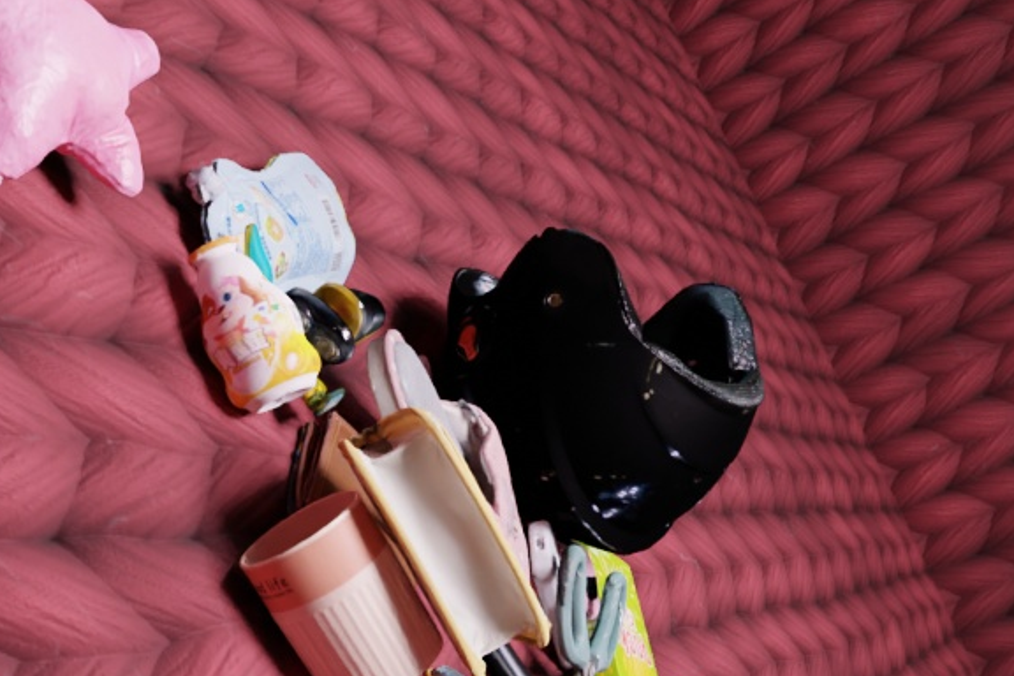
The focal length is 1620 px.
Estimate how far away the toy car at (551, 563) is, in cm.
135.1
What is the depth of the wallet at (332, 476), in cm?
107.6
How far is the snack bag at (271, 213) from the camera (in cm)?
113.7
